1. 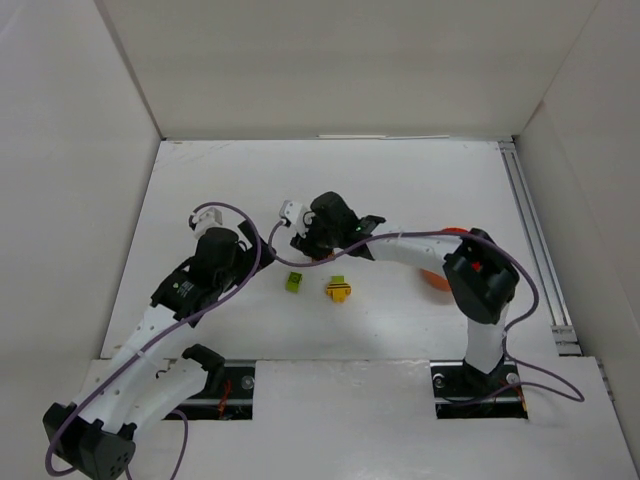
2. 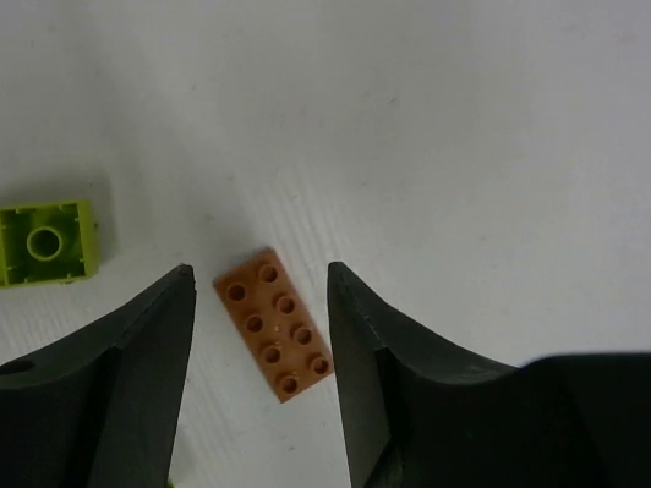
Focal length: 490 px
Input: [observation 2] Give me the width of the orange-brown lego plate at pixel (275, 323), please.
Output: Maybe 3.1 cm.
